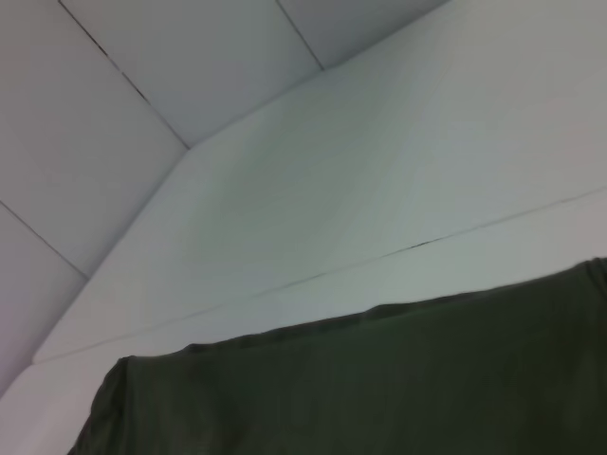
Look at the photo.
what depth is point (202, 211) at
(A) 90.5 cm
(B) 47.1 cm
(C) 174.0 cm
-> A
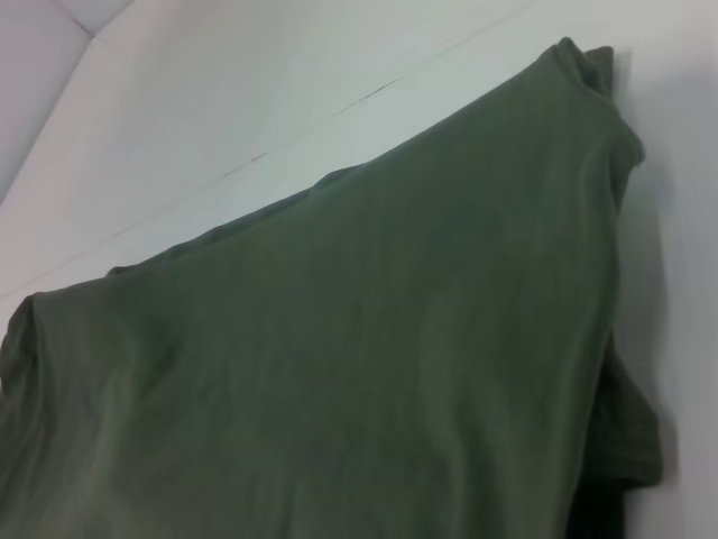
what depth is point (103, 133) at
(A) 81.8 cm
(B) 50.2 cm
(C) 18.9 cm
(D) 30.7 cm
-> A
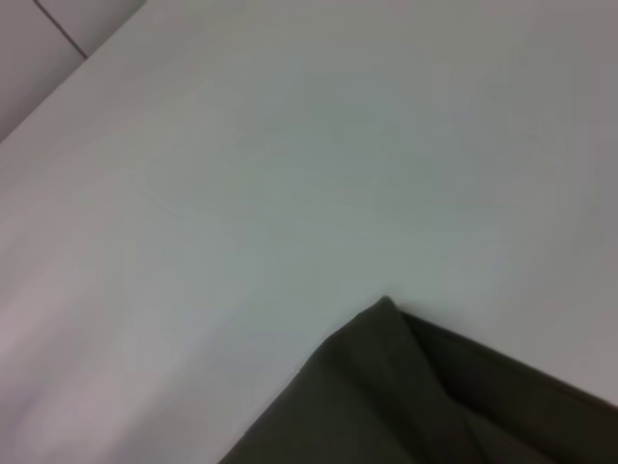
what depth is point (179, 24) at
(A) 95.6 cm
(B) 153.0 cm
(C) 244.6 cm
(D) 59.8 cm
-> D
